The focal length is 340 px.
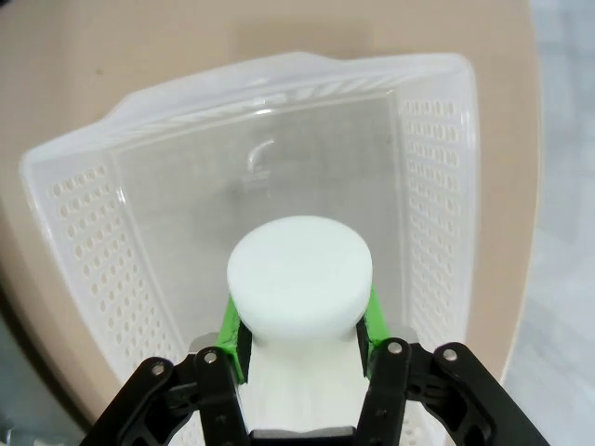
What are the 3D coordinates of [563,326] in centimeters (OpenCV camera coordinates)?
(91.4, 33.3, 87.0)

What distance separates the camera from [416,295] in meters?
0.230

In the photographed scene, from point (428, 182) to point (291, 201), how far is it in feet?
0.280

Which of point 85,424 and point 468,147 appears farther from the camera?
point 85,424

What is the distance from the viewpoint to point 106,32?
0.163 meters

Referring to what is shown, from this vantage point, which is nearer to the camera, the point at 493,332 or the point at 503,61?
the point at 503,61

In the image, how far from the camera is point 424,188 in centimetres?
18.4

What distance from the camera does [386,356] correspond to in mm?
99

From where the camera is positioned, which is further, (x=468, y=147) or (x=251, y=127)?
(x=251, y=127)

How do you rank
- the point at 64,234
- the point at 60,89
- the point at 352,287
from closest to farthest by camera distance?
the point at 352,287 < the point at 64,234 < the point at 60,89

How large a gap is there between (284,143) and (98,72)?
0.133 metres

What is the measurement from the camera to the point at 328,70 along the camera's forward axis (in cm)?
12.0

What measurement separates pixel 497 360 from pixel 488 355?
2.1cm

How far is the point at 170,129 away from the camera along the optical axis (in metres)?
0.192

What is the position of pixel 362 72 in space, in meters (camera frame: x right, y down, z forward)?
(0.025, -0.062, 0.122)

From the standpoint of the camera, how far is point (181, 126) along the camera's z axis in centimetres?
19.1

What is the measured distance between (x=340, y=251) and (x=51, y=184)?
14.6 cm

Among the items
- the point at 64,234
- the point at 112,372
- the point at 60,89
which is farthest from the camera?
the point at 112,372

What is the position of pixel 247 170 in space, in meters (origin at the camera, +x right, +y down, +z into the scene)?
(-0.031, -0.037, 0.205)

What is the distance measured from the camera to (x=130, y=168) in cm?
19.8

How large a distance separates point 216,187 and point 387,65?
13.0 cm

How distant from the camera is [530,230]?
0.233 metres

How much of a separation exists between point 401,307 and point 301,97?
170 millimetres
